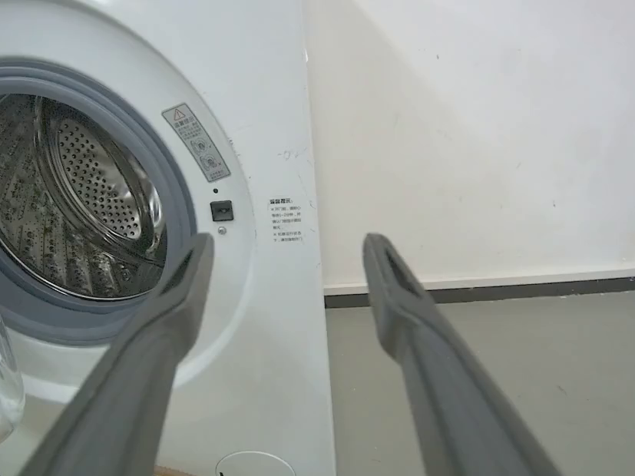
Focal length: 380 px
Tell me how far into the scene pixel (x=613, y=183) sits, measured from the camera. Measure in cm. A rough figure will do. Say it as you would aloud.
eighty-eight centimetres
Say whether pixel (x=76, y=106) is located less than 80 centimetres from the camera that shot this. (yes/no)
yes
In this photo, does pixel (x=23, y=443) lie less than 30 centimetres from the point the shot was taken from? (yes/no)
no
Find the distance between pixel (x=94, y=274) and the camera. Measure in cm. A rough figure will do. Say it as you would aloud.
sixty-eight centimetres
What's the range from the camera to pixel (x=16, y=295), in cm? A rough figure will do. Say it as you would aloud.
forty-six centimetres
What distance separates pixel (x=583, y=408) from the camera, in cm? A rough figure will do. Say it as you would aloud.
seventy-one centimetres
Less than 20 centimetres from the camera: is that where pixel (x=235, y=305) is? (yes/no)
no
